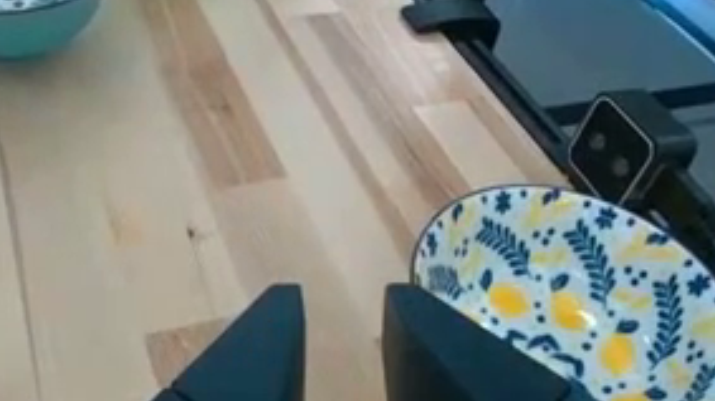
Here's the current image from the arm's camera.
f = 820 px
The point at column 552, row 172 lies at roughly forty-four centimetres from the camera.
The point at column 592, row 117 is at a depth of forty-one centimetres.
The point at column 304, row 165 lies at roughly forty-one centimetres from the camera.
